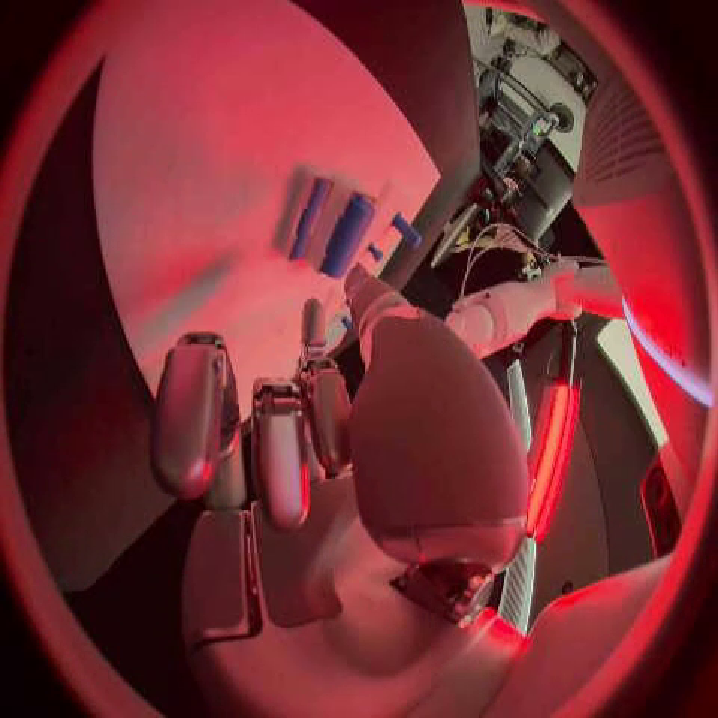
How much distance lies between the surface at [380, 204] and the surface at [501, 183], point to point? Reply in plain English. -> roughly 552 millimetres
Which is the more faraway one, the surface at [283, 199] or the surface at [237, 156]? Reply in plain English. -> Probably the surface at [283, 199].
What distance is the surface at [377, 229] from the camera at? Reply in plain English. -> It's about 239 millimetres away.
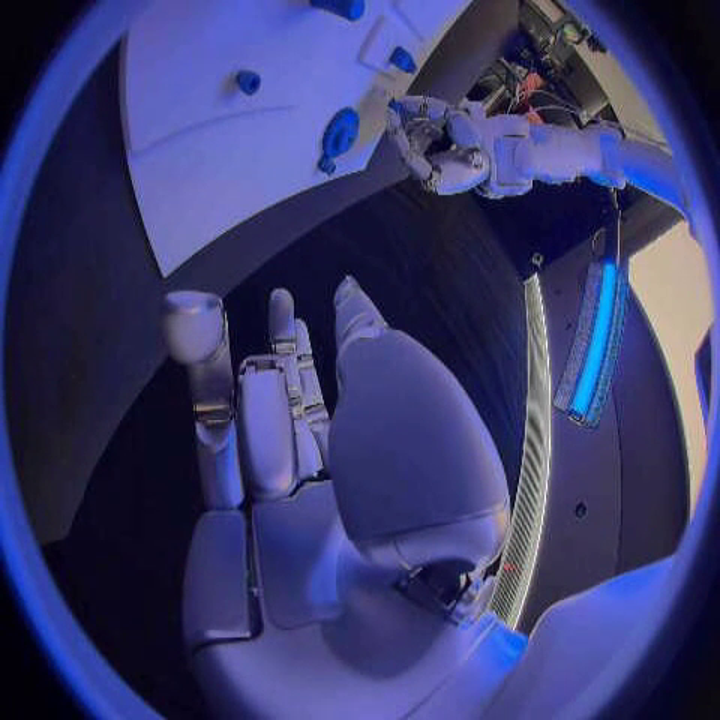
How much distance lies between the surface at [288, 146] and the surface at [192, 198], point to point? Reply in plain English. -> roughly 113 millimetres
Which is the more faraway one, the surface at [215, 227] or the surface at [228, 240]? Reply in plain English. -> Probably the surface at [228, 240].
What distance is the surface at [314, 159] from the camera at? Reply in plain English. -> It's about 218 millimetres away.
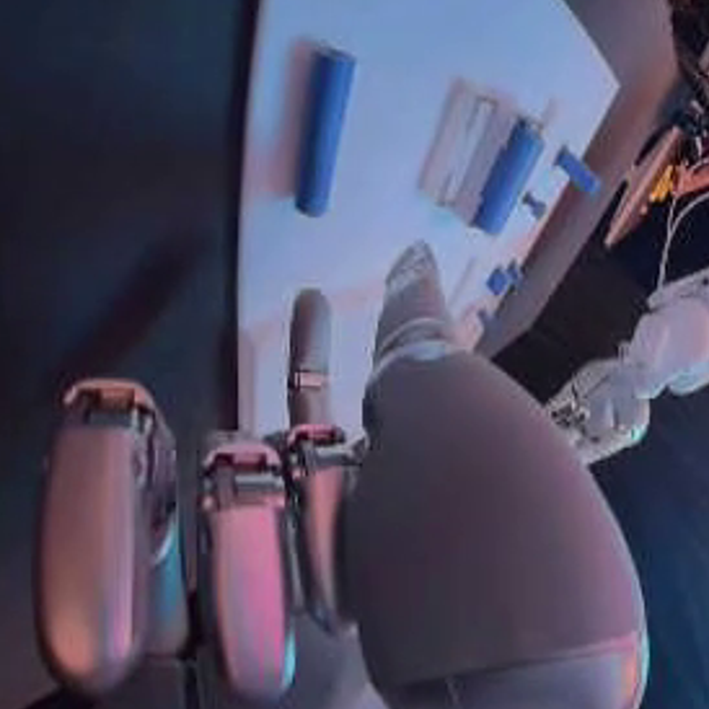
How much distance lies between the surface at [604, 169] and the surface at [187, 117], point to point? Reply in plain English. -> roughly 558 millimetres
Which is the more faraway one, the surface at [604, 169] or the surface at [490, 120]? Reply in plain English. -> Probably the surface at [604, 169].
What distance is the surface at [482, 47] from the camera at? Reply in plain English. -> It's about 147 millimetres away.
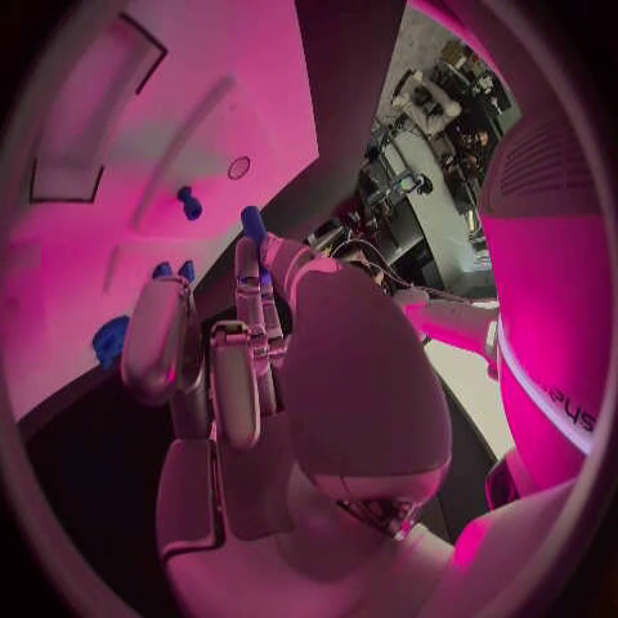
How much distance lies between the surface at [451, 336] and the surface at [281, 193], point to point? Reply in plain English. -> roughly 440 millimetres
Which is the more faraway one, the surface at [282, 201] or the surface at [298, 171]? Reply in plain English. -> Probably the surface at [282, 201].
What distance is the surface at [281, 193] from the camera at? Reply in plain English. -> It's about 236 millimetres away.
